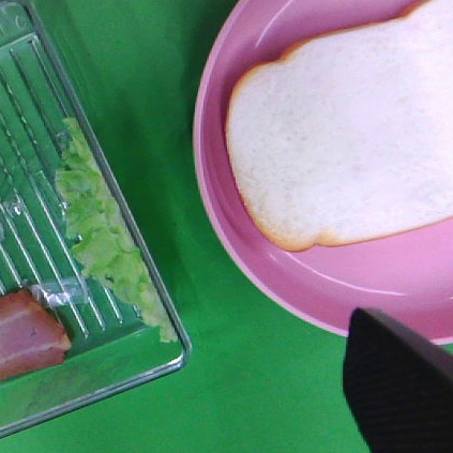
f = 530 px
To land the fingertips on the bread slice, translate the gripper 10.0 centimeters right, 1.6 centimeters up and 14.2 centimeters forward.
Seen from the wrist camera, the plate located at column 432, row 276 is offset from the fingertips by 14.8 centimeters right.
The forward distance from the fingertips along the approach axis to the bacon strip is 15.9 centimeters.
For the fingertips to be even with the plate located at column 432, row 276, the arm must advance 14.7 centimeters.
